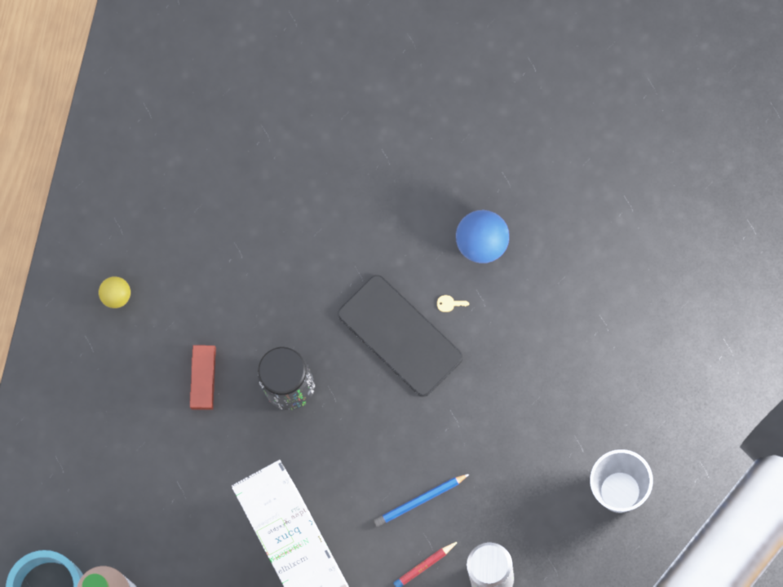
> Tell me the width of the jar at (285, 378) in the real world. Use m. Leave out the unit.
0.06
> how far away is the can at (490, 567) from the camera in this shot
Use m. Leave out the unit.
3.29
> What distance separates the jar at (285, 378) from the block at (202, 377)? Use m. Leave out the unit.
0.15
